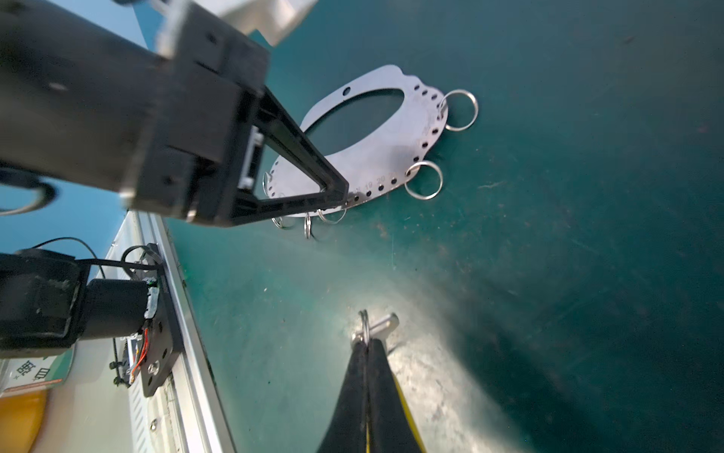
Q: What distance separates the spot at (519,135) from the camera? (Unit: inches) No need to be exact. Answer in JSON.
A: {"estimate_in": 5}
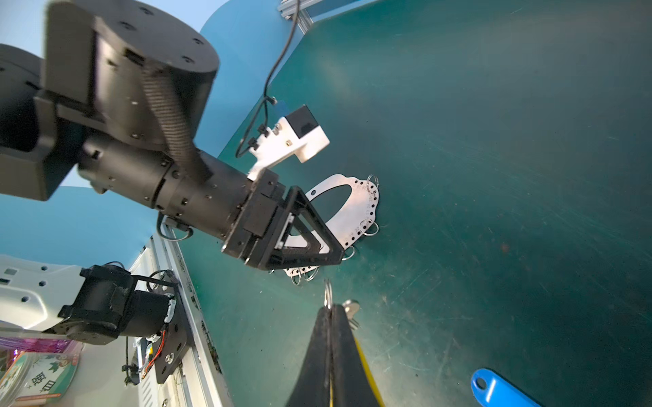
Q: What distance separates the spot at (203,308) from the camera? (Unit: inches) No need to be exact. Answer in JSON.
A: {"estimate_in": 15}
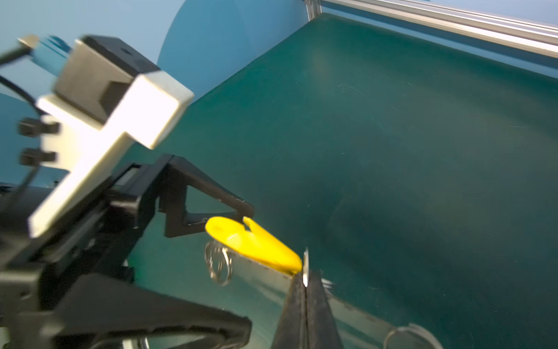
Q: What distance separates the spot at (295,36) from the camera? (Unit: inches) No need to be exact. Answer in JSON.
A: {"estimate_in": 26}
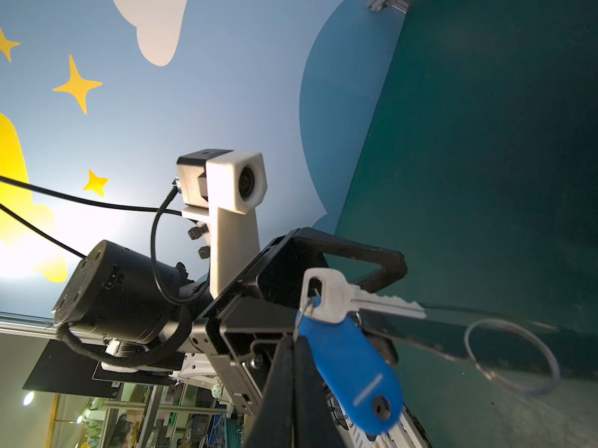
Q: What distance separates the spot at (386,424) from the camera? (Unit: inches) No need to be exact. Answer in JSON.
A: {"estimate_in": 4}
